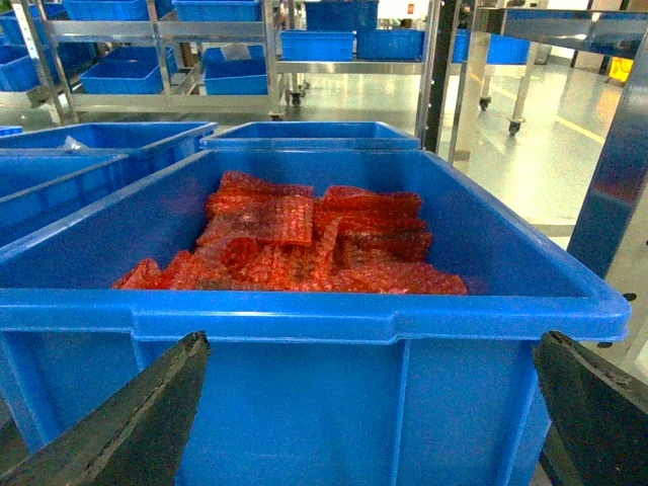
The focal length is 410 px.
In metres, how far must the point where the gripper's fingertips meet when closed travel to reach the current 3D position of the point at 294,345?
0.11

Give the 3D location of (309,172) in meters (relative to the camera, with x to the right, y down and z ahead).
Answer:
(-0.034, -0.124, 0.641)

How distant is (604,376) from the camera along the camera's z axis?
0.08m

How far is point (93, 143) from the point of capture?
102.2 cm

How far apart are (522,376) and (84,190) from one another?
51.5 centimetres

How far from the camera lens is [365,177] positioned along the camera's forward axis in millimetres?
646

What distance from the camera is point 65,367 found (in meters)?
0.22

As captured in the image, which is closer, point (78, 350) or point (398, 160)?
point (78, 350)

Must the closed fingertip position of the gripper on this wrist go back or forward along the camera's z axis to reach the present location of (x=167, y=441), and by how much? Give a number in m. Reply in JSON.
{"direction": "back", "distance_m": 0.022}

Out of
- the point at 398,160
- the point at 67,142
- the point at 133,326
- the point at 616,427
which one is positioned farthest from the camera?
the point at 67,142

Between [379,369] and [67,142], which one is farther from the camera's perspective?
[67,142]

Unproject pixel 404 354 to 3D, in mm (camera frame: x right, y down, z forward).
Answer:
(36, 51, 199)

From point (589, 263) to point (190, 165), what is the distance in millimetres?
469

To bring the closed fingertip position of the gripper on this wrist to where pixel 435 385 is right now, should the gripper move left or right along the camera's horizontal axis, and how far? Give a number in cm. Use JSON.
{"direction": "right", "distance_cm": 4.6}

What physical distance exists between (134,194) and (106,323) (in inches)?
8.95

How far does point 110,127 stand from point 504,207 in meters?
1.01

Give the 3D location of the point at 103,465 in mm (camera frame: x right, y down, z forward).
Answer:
(-34, 32, 60)

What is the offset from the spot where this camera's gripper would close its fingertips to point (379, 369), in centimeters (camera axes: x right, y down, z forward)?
(1.6, 3.7, 10.5)

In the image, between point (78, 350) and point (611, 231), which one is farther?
point (611, 231)

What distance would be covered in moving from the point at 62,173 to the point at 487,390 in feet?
2.23

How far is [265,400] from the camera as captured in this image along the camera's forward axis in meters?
0.22

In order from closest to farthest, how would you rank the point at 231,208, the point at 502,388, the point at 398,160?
the point at 502,388, the point at 231,208, the point at 398,160

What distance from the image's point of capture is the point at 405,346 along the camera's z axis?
7.75 inches

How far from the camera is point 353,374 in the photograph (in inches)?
8.21

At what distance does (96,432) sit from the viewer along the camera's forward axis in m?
0.07

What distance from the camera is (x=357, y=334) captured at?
18.5 cm

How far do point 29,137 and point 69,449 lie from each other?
1.02 metres
